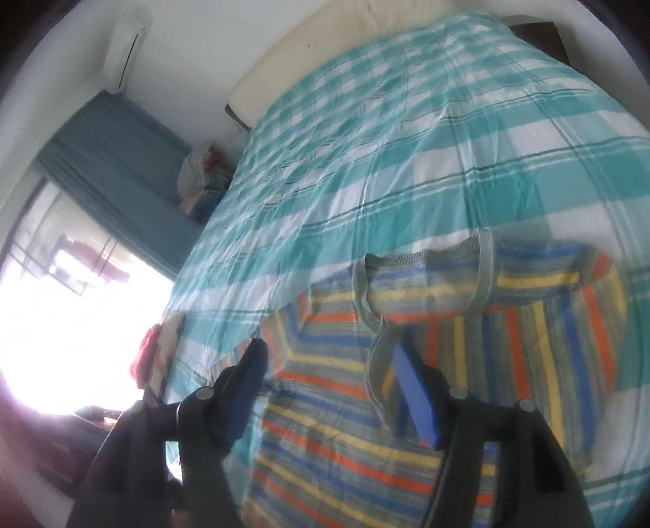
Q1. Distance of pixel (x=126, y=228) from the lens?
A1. 1524mm.

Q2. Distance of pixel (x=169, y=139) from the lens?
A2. 1867mm.

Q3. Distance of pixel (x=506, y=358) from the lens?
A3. 161mm.

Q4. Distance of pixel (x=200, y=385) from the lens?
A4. 486mm.

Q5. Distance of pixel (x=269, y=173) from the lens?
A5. 995mm.

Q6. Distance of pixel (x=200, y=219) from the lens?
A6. 2003mm.

